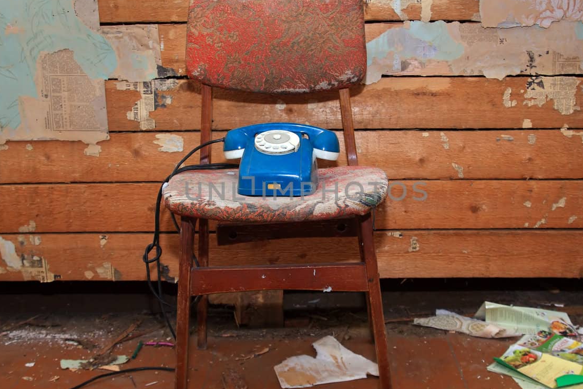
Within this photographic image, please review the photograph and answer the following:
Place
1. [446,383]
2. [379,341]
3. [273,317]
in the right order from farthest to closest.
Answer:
[273,317], [446,383], [379,341]

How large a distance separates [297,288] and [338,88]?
561 mm

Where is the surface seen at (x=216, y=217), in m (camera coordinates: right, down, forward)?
(-0.14, 0.04, 1.12)

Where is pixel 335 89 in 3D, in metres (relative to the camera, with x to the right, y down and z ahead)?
(0.11, -0.27, 1.50)

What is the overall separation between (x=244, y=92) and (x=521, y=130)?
80 centimetres

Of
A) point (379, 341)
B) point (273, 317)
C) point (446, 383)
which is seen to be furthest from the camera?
point (273, 317)

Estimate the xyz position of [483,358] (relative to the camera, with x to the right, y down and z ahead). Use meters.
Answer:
(0.52, 0.44, 1.61)

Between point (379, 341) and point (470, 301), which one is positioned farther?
point (470, 301)

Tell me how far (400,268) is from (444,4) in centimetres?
76

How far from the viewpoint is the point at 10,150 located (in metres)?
1.73

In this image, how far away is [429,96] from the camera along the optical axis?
5.49ft

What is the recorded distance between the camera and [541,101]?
167 centimetres

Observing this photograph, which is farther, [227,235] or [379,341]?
[227,235]

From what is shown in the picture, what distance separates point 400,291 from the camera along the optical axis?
2.08 m

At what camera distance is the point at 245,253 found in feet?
5.85

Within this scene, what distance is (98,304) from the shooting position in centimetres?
206

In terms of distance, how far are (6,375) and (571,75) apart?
5.69ft

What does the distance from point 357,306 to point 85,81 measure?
108cm

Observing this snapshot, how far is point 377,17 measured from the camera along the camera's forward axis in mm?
1635

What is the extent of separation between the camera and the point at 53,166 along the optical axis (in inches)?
68.4

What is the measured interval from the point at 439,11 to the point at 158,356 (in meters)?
1.23

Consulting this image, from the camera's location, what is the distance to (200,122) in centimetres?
170

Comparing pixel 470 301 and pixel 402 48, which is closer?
pixel 402 48
